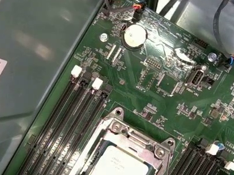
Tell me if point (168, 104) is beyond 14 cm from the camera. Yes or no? Yes.
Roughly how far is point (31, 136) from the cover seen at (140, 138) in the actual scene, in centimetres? 10.0 cm.
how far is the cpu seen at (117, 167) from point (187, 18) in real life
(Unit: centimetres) 15.8 cm.
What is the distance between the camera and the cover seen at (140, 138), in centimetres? 20.3 cm.
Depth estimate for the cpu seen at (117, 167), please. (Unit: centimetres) 19.8 cm.
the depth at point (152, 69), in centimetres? 21.1 cm.
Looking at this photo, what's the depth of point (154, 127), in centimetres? 20.9 cm.
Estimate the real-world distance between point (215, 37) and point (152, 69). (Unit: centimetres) 7.3 cm.
